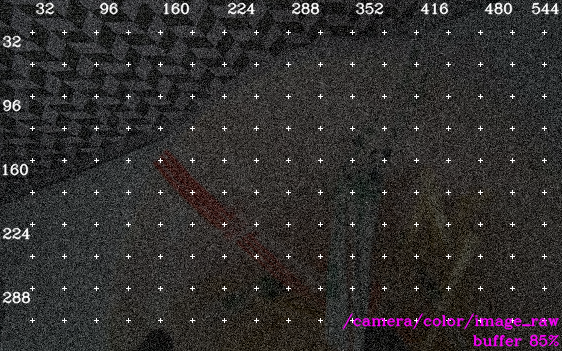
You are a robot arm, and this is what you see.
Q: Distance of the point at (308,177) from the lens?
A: 23.2 centimeters
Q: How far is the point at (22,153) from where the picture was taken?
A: 52.7 centimeters
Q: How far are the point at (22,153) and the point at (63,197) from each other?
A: 8.2 centimeters
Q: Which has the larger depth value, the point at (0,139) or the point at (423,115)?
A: the point at (0,139)
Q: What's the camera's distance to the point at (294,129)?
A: 21.1 centimeters
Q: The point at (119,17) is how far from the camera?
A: 35.2 centimeters
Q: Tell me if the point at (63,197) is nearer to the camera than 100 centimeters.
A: yes
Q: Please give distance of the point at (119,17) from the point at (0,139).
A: 27.2 centimeters
